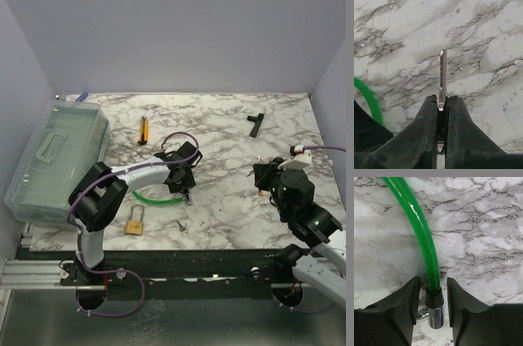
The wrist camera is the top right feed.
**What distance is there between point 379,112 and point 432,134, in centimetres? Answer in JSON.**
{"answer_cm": 36.7}

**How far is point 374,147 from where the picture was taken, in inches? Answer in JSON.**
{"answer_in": 14.7}

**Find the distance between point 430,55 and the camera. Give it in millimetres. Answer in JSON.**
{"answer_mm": 451}

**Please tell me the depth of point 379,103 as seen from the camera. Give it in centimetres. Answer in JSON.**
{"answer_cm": 46.4}

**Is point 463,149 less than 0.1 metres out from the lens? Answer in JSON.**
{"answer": true}

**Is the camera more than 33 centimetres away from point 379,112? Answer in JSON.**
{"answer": true}

